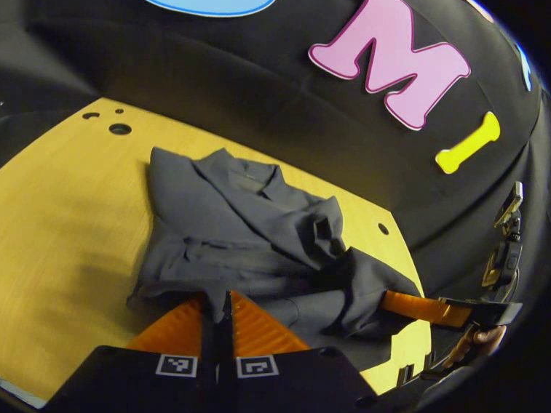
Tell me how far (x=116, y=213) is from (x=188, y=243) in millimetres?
130

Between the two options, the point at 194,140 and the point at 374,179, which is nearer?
the point at 194,140

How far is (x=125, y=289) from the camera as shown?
0.235 meters

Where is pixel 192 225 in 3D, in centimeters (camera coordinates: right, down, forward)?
(-12.2, 3.3, 32.9)

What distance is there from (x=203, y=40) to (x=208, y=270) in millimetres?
474

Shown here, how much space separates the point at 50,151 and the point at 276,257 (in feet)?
1.649

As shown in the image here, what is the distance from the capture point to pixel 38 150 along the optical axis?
268mm

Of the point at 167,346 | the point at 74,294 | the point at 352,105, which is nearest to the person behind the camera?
the point at 167,346

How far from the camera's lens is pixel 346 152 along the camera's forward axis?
1.937ft

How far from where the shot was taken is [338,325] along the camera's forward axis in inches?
10.69

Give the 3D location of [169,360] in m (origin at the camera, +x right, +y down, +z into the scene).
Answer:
(-0.033, 0.066, 0.061)

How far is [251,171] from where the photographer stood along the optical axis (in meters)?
0.546

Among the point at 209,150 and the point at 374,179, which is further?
the point at 374,179

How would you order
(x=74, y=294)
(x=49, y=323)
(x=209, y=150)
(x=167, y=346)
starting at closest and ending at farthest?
(x=167, y=346)
(x=49, y=323)
(x=74, y=294)
(x=209, y=150)

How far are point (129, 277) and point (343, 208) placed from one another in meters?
0.579

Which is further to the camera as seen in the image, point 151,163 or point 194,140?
point 194,140

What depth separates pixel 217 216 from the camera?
360 millimetres

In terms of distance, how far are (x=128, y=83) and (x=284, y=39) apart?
38.8 centimetres

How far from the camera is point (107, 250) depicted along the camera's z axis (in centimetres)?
25.3

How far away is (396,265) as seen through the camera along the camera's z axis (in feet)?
2.028

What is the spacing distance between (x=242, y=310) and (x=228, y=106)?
1.659ft

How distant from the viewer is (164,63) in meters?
0.368

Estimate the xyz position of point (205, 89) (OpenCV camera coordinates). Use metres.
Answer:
(-0.143, -0.298, 0.444)
